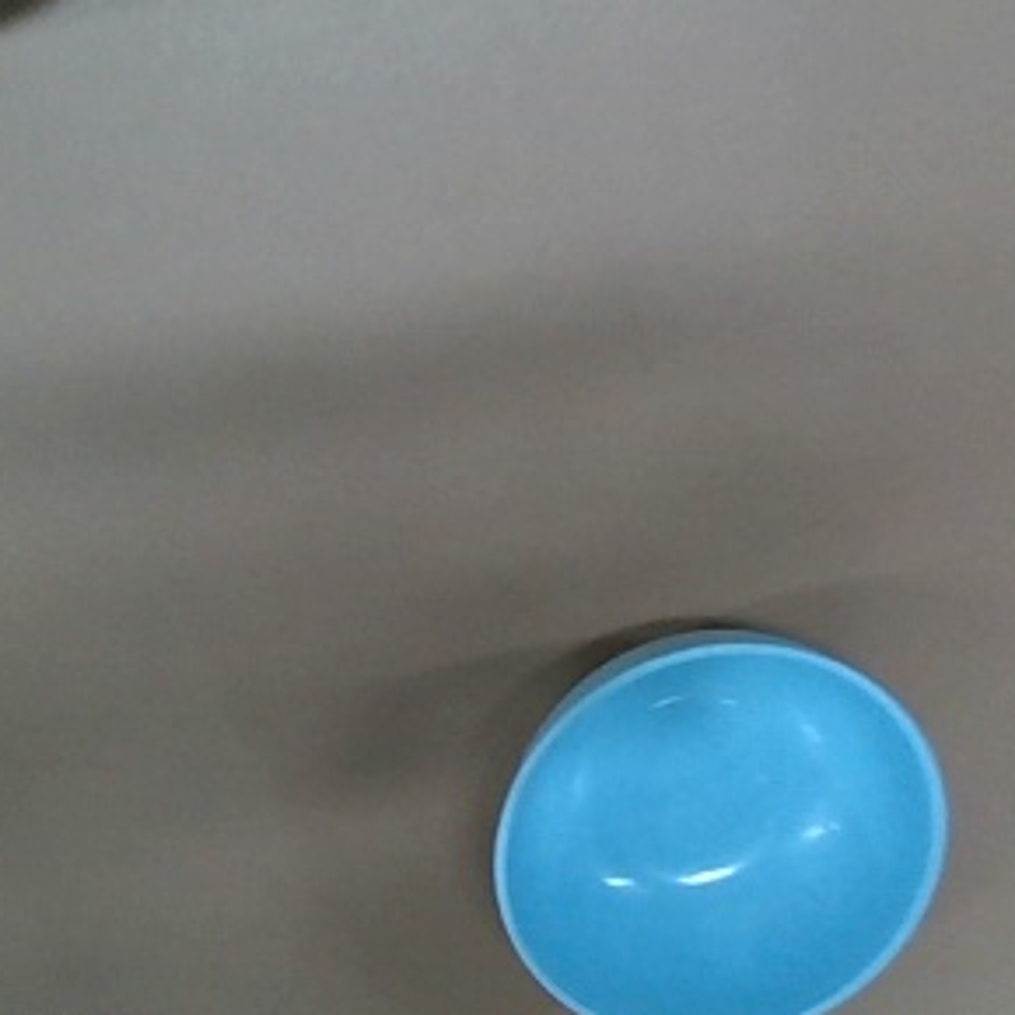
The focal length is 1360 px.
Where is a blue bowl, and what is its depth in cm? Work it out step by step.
Position in the image: (726, 813)
Endpoints: (530, 749), (906, 937)
Size in pixels = √((906 - 530)² + (937 - 749)²) = 420 px
Physical size ≈ 12.9 cm
Depth = focal length · physical size / size in pixels = 1360 · 12.9 / 420 = 41.8 cm
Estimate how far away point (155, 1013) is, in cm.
44.5
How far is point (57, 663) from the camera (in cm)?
40.3
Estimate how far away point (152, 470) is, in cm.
38.9
